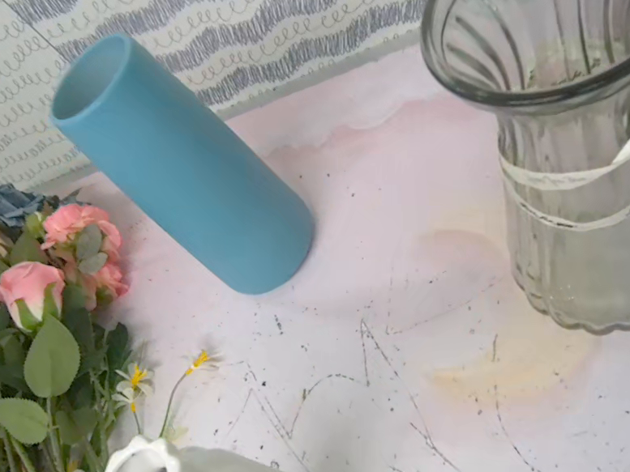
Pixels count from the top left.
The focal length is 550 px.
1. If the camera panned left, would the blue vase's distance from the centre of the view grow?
No.
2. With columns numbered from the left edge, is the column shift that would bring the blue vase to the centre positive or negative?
Positive.
